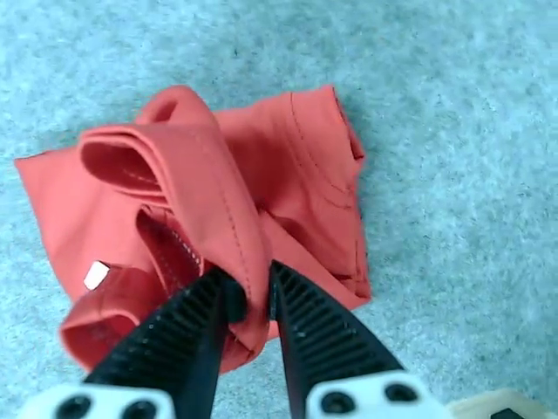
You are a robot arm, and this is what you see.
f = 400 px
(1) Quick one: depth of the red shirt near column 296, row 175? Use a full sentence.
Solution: The z-distance from the camera to the red shirt near column 296, row 175 is 0.219 m.
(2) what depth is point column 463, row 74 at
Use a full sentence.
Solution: In camera coordinates, point column 463, row 74 has a depth of 0.218 m.
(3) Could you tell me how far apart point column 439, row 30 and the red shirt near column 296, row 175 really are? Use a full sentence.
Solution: The straight-line distance between point column 439, row 30 and the red shirt near column 296, row 175 is 0.108 m.
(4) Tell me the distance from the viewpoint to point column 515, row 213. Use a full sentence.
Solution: Point column 515, row 213 appears at a camera distance of 0.234 m.
